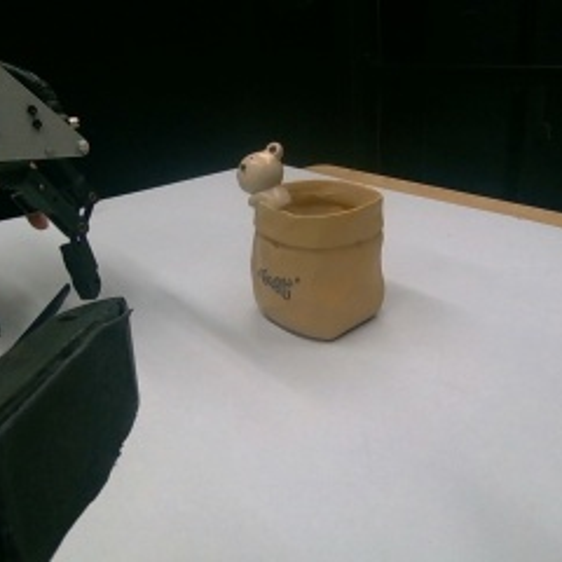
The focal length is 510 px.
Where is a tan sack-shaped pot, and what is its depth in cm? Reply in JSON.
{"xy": [317, 265], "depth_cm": 28.0}
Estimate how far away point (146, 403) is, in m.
0.256
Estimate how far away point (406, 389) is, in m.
0.258
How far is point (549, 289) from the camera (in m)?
0.348
